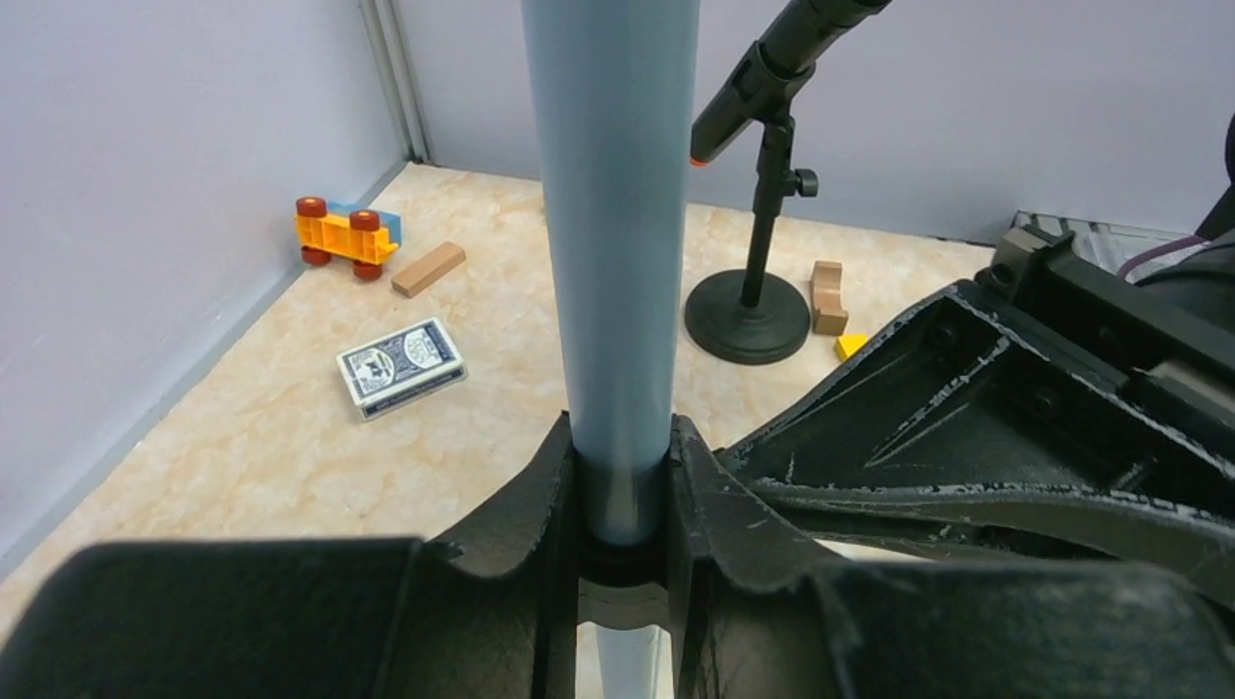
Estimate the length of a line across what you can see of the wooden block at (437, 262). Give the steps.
Real size: about 7.8 cm
Edge pixels: (397, 290), (461, 247)
Size in the image = sqrt((461 - 397)^2 + (290 - 247)^2) = 77 px
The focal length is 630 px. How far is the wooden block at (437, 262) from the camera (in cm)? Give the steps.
Depth = focal length * real size / size in the image = 630 * 7.8 / 77 = 63.8 cm
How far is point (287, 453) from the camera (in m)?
0.479
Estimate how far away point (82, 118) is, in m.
0.439
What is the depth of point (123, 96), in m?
0.463
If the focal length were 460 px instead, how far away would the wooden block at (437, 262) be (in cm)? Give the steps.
Depth = focal length * real size / size in the image = 460 * 7.8 / 77 = 46.6 cm
